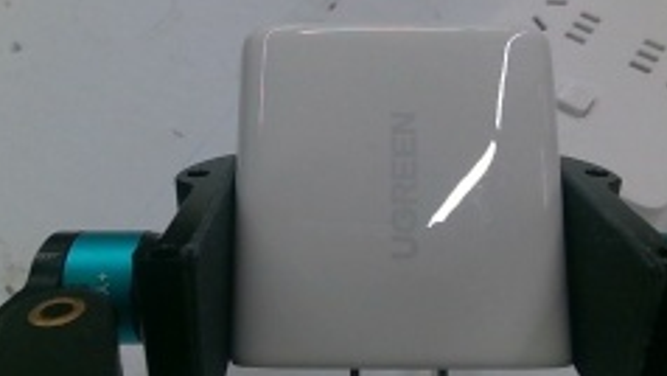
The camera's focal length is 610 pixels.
[request] Need depth of the white UGREEN charger at column 399, row 206 from the camera. Tell me briefly.
[reply] 9.5cm or so.
[request] Determine whether the white UGREEN charger at column 399, row 206 is wider than 4cm. (yes/no)
[reply] yes
